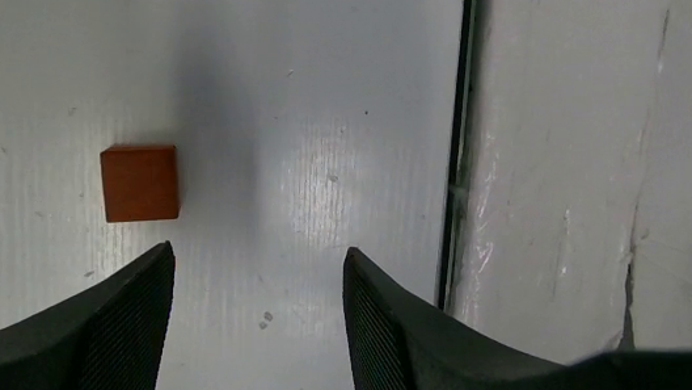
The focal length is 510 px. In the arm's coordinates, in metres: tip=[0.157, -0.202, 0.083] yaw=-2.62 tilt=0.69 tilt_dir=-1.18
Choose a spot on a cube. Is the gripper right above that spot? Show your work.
Cube: pixel (139, 184)
Spot straight below the gripper: (245, 196)
Offset right in the picture: about -0.044 m
Offset up in the picture: about 0.008 m
Picture right, in the arm's axes = (cos(yaw), sin(yaw)) = (cos(-2.62), sin(-2.62)) = (-0.867, -0.498)
Picture up, in the arm's axes = (-sin(yaw), cos(yaw)) = (0.498, -0.867)
Move = offset right * picture right + offset up * picture up = -0.044 * (-0.867, -0.498) + 0.008 * (0.498, -0.867) = (0.042, 0.015) m
Goal = tip + move = (0.157, -0.202) + (0.042, 0.015) = (0.199, -0.187) m
Distance to move = sqrt(0.042^2 + 0.015^2) = 0.045 m
Lined up (within 0.02 m)? 0.045 >= 0.02, so no
